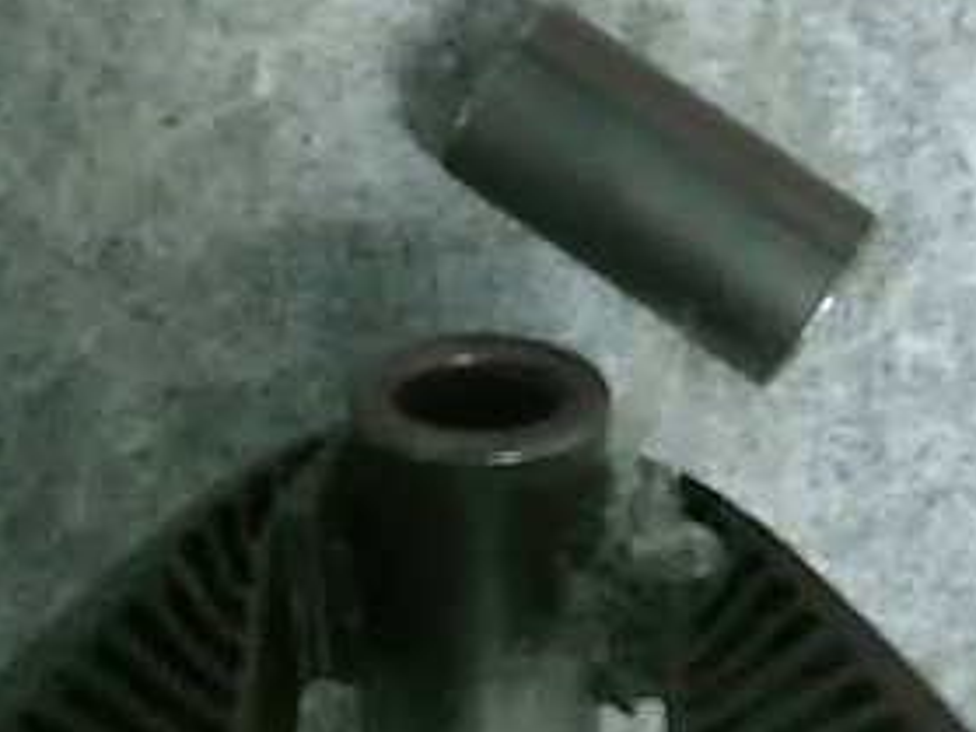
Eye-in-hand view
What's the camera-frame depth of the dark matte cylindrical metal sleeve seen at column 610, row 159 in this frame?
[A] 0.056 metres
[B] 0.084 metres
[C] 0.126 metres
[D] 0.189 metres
[C] 0.126 metres
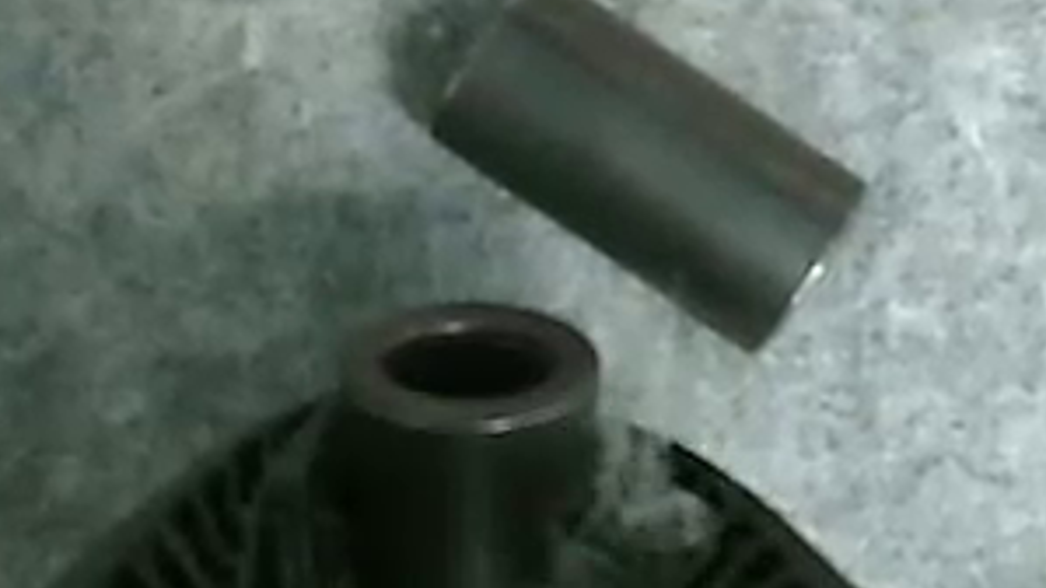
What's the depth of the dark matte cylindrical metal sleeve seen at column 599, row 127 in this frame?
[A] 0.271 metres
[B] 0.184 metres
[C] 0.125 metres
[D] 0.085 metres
[C] 0.125 metres
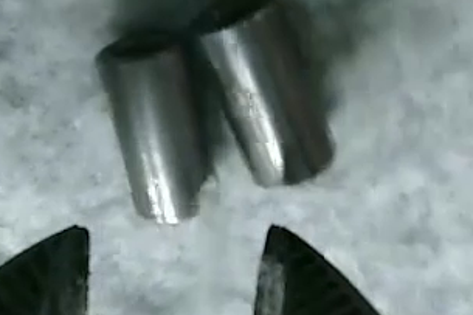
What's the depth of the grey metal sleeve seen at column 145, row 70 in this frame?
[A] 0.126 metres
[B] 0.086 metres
[A] 0.126 metres
